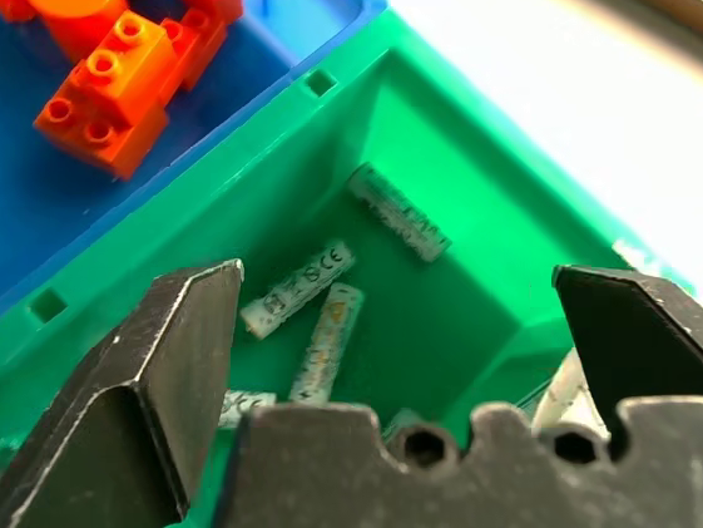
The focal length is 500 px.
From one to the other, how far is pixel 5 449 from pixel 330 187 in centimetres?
13.0

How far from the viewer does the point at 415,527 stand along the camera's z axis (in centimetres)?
4.1

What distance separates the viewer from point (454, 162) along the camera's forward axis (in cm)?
16.0

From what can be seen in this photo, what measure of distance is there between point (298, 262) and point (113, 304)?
8.2cm

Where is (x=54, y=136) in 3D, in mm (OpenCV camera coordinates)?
(-104, -45, 174)

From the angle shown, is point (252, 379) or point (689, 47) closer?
point (252, 379)

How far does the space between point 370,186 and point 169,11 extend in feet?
0.364

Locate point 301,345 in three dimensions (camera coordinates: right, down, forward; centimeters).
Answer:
(-1.9, 3.1, 19.1)

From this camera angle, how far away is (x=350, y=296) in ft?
0.624

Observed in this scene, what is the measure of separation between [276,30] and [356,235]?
0.310ft

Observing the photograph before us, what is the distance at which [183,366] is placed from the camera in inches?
2.78

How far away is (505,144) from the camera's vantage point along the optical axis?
0.139m

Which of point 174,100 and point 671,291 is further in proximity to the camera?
point 174,100

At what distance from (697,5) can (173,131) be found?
246 mm

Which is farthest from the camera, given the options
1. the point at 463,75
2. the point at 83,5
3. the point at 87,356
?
the point at 83,5

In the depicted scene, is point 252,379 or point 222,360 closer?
point 222,360

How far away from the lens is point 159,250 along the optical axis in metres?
0.124

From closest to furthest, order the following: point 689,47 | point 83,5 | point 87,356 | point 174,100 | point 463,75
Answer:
point 87,356 → point 463,75 → point 83,5 → point 174,100 → point 689,47

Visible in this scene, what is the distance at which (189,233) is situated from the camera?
0.130 metres

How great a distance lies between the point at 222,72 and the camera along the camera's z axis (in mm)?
204

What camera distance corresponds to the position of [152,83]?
0.180 metres

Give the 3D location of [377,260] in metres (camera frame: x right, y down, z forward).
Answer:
(0.011, -0.002, 0.201)

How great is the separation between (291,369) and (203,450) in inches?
4.41
